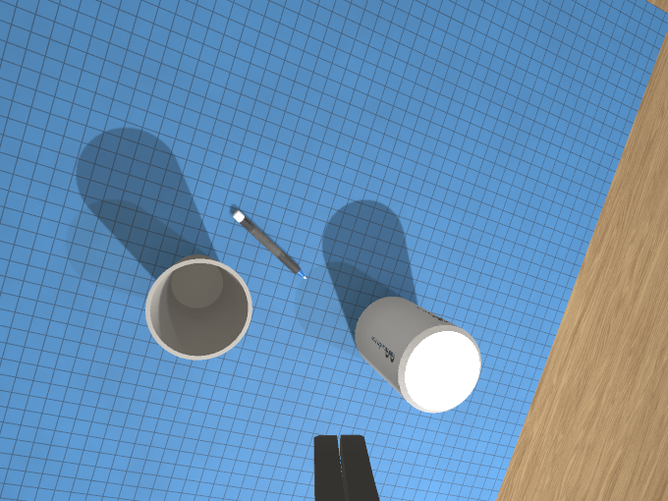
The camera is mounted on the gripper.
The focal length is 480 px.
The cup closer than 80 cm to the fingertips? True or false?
True.
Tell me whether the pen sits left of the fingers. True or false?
True.
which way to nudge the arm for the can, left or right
From what I can see, right.
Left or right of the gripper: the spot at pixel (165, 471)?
Left.
